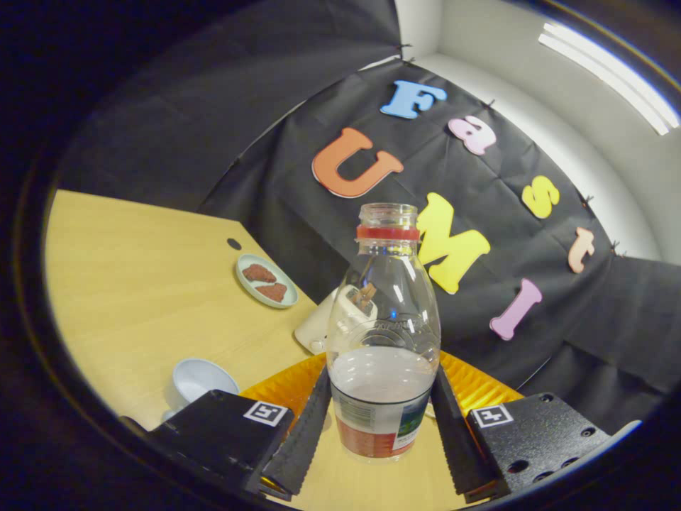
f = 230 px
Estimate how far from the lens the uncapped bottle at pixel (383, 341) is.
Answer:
9.1 cm
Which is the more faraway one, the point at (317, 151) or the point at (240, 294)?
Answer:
the point at (317, 151)
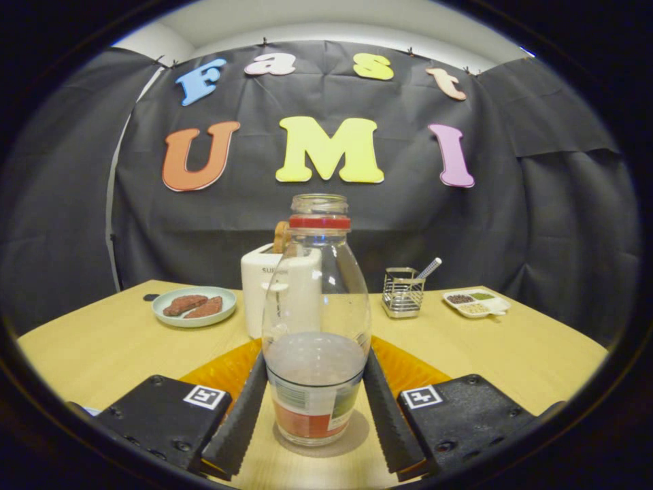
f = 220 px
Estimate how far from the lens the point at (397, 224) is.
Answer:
67.5 cm
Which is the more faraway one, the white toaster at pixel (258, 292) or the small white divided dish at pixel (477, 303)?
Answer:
the small white divided dish
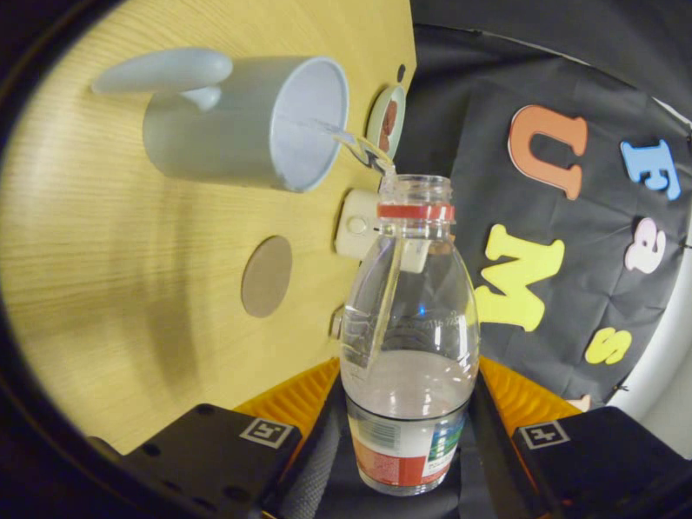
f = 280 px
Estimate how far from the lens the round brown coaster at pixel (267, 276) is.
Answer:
33.1 cm
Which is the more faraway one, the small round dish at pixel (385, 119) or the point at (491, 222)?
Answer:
the point at (491, 222)
